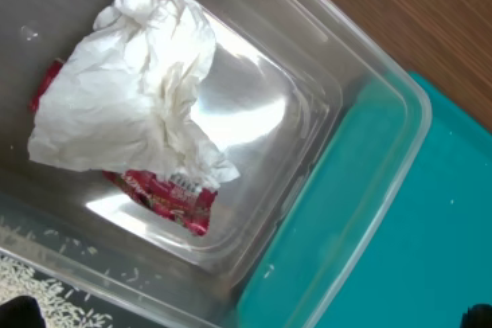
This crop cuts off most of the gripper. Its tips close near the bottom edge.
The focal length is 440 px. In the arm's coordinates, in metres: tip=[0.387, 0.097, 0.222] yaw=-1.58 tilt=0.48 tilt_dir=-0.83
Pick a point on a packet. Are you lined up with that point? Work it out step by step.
Packet: at (175, 192)
Going straight down, the gripper lands at: (147, 182)
Error right in the picture ≈ 0.017 m
Error up in the picture ≈ -0.008 m
Picture right, in the arm's axes = (cos(yaw), sin(yaw)) = (cos(-1.58), sin(-1.58)) = (-0.009, -1.000)
Picture up, in the arm's axes = (-sin(yaw), cos(yaw)) = (1.000, -0.009)
Move = error right × picture right + error up × picture up = 0.017 × (-0.009, -1.000) + (-0.008) × (1.000, -0.009) = (-0.008, -0.017) m
Target = tip + move = (0.387, 0.097) + (-0.008, -0.017) = (0.379, 0.080) m
Distance to move = √((-0.008)² + (-0.017)²) = 0.019 m
Lined up (within 0.02 m)? 0.019 < 0.02, so yes
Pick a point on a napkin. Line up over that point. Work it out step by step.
Napkin: at (139, 84)
Going straight down, the gripper lands at: (147, 182)
Error right in the picture ≈ -0.004 m
Error up in the picture ≈ 0.059 m
Picture right, in the arm's axes = (cos(yaw), sin(yaw)) = (cos(-1.58), sin(-1.58)) = (-0.009, -1.000)
Picture up, in the arm's axes = (-sin(yaw), cos(yaw)) = (1.000, -0.009)
Move = error right × picture right + error up × picture up = -0.004 × (-0.009, -1.000) + 0.059 × (1.000, -0.009) = (0.059, 0.003) m
Target = tip + move = (0.387, 0.097) + (0.059, 0.003) = (0.446, 0.100) m
Distance to move = √(0.059² + 0.003²) = 0.059 m
Lined up before moving (within 0.02 m)? 0.059 ≥ 0.02, so no
